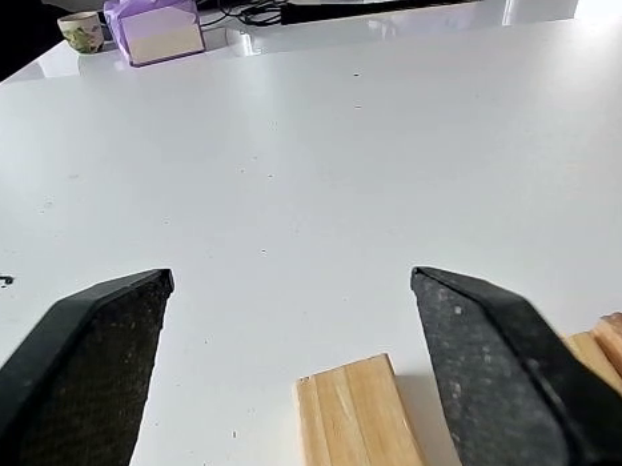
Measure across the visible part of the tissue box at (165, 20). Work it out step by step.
Real span: about 12.3 cm
Endpoints: (111, 33), (197, 13)
Apparent span = sqrt((197 - 111)^2 + (33 - 13)^2) = 88 px
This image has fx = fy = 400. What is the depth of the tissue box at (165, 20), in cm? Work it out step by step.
Depth = focal length * real span / apparent span = 400 * 12.3 / 88 = 55.9 cm
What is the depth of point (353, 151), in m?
0.320
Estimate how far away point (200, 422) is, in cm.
15.5
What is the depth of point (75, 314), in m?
0.068
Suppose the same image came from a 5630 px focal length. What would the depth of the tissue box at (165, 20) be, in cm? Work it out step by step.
Depth = focal length * real span / apparent span = 5630 * 12.3 / 88 = 786.9 cm
